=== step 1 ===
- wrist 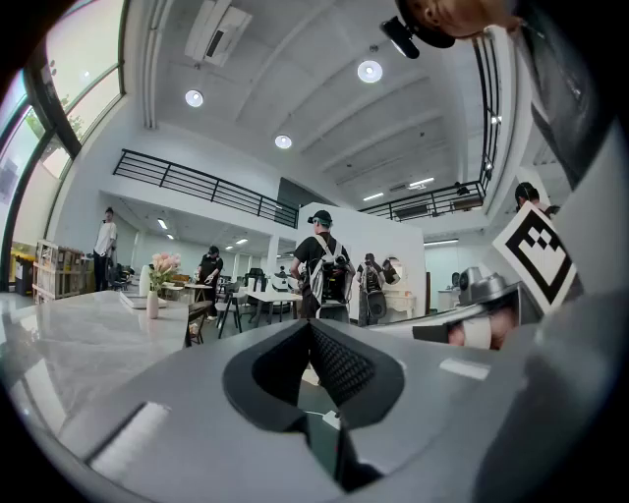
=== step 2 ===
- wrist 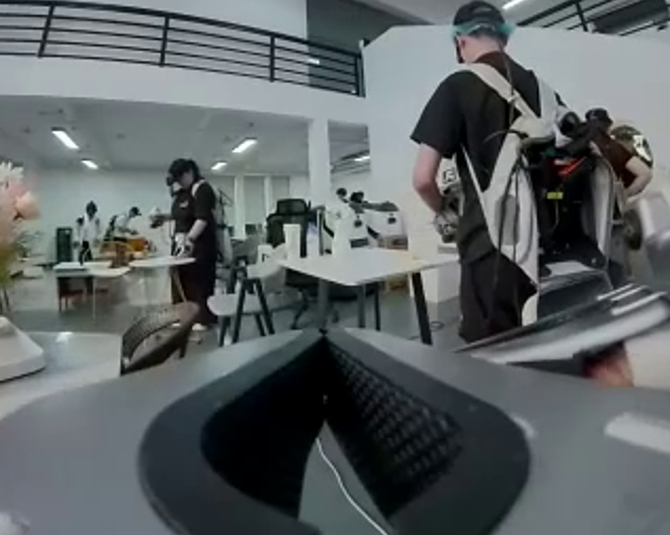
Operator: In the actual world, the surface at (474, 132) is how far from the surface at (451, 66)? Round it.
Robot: 3.1m
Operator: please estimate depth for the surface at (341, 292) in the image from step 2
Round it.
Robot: 3.6m
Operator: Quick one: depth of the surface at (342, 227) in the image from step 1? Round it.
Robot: 3.9m
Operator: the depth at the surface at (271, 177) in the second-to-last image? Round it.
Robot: 5.1m
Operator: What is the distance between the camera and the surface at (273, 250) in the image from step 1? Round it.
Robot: 4.8m
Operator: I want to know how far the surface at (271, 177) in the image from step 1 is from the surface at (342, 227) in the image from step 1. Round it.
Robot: 3.4m
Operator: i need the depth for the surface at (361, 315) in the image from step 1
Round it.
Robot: 2.6m
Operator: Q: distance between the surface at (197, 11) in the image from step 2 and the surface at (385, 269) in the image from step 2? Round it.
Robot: 4.3m
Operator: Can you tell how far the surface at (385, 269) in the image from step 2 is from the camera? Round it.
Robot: 1.3m
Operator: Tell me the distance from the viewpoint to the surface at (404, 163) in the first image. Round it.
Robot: 5.3m
